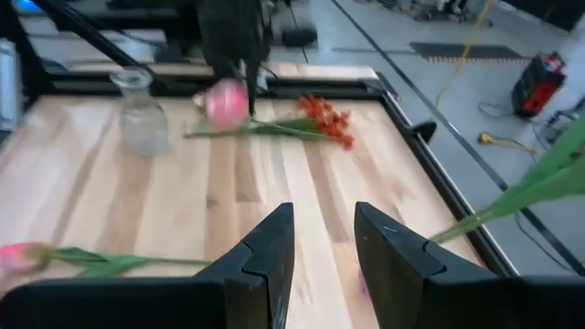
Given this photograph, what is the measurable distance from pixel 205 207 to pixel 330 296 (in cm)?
21.8

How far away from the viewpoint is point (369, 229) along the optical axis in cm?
8.5

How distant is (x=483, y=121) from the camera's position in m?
2.518

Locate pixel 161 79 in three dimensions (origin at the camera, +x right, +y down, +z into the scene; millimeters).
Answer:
(-280, -177, 606)

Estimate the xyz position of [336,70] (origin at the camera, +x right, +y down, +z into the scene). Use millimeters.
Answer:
(109, -258, 801)

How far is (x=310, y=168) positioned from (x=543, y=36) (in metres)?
6.038

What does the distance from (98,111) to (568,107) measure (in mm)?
3890

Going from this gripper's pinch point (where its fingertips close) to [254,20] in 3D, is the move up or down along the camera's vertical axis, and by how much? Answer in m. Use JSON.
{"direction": "up", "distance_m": 0.169}

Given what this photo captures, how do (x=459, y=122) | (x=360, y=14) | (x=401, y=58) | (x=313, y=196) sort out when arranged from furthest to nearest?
(x=360, y=14), (x=401, y=58), (x=459, y=122), (x=313, y=196)

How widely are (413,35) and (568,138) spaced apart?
428.8 centimetres

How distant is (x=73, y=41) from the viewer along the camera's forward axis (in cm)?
73.5

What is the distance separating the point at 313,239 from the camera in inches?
16.81

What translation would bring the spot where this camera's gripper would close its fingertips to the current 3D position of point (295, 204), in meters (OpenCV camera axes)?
(-0.012, 0.042, 0.361)

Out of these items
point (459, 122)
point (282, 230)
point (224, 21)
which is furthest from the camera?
point (459, 122)

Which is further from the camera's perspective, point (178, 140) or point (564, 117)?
point (564, 117)

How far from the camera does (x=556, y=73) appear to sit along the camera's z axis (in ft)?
7.776

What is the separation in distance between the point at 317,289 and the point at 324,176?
0.665ft

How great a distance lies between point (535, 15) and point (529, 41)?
3.810 ft

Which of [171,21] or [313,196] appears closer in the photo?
[313,196]

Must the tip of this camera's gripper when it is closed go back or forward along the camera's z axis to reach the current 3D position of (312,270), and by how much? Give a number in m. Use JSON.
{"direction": "forward", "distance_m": 0.284}

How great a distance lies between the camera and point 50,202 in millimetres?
413

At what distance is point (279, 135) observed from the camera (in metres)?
0.588

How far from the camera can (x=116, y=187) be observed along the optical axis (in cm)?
44.5

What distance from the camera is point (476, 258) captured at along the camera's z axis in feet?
1.446

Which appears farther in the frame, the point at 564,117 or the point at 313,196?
the point at 564,117

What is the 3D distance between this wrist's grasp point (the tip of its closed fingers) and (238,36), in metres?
0.268

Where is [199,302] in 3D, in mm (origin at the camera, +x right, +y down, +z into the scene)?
(-11, 16, 34)
